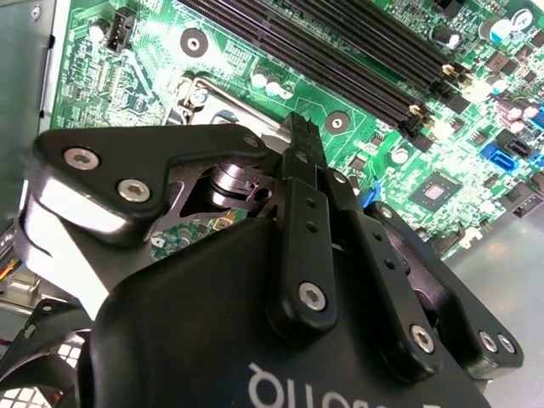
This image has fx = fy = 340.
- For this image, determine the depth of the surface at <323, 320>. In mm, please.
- Roughly 67 mm.
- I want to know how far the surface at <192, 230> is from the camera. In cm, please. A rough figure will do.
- I'd say 21 cm.
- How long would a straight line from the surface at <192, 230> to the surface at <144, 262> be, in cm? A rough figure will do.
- It comes to 13 cm.
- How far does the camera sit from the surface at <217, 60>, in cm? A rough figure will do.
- The surface at <217, 60> sits about 15 cm away.
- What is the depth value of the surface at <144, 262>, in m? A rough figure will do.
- Around 0.08 m.
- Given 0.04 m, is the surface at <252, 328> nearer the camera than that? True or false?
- false
